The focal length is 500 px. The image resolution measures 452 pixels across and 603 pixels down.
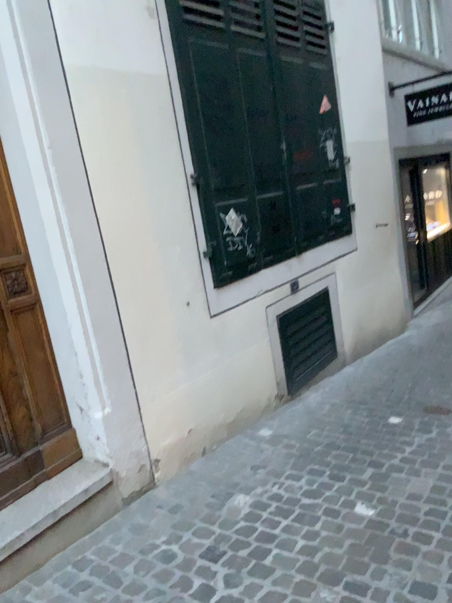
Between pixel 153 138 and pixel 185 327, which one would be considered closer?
pixel 153 138

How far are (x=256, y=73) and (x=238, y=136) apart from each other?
552mm

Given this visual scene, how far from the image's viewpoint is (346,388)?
13.0 ft

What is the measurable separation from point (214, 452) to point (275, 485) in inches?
22.1

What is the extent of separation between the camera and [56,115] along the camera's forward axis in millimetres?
2193

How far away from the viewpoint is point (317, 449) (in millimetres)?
2936

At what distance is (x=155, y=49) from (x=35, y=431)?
208cm

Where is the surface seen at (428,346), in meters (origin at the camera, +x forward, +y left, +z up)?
(4.84, -1.98, -0.50)

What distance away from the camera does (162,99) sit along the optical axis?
2.75 m

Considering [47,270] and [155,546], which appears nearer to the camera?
[155,546]

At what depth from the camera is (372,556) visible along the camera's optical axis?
1962 millimetres

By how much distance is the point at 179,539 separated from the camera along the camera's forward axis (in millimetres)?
2168

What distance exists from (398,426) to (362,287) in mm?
1976

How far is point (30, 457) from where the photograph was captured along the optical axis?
2.30 meters

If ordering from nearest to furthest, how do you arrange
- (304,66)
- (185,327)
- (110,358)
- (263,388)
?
(110,358) < (185,327) < (263,388) < (304,66)

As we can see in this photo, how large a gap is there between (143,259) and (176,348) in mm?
551

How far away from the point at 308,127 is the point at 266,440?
252cm

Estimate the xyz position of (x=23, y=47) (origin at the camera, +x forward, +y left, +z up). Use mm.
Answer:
(2123, 859, 1056)

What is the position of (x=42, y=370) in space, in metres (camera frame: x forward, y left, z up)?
(2.39, 0.88, -0.36)

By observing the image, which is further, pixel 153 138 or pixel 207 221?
pixel 207 221

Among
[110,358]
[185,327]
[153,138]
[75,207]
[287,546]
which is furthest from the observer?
[185,327]

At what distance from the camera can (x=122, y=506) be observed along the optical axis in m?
2.45

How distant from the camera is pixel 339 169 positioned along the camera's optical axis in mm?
4574
